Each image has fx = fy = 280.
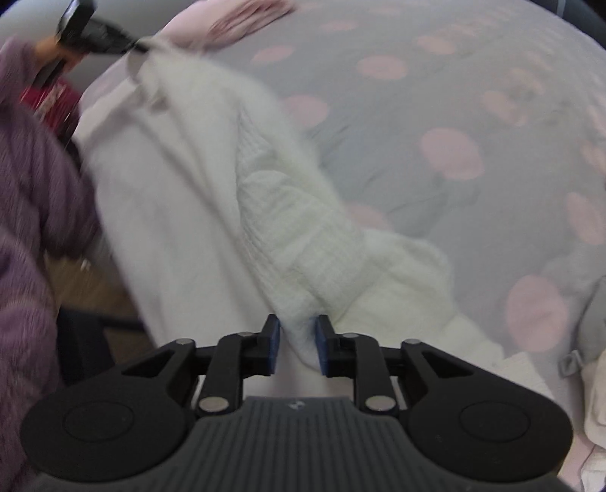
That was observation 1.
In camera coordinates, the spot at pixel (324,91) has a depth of 35.0 centimetres.
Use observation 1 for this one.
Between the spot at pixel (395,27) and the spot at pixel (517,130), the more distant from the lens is the spot at pixel (395,27).
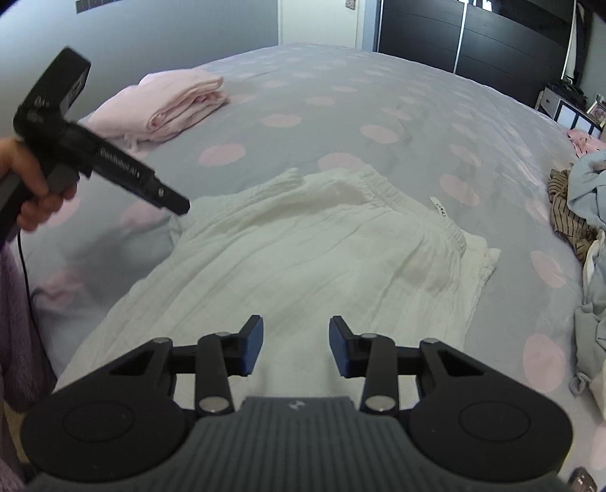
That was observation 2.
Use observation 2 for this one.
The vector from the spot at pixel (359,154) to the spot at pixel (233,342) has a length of 39.9 centimetres.
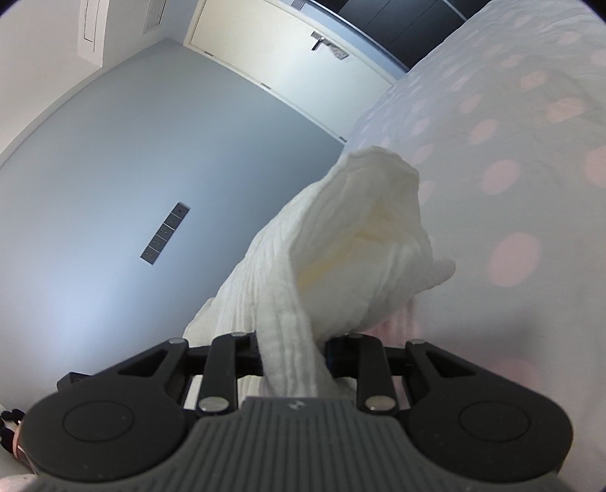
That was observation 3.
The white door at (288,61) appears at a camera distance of 189.7 centimetres.
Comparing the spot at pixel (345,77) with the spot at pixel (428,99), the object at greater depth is the spot at pixel (345,77).
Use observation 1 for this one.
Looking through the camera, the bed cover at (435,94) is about 31.5 centimetres away.
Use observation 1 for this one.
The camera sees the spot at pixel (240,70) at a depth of 42.2 centimetres.
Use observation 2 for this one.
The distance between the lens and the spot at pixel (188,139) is 45.7 centimetres.
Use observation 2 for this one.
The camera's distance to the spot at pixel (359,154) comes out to 42.5 centimetres.
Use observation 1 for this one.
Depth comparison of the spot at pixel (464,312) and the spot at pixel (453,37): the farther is the spot at pixel (453,37).
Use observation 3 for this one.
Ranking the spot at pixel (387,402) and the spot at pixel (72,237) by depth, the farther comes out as the spot at pixel (72,237).
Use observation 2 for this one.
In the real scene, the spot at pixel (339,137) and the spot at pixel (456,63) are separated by 201.9 centimetres, point to point.
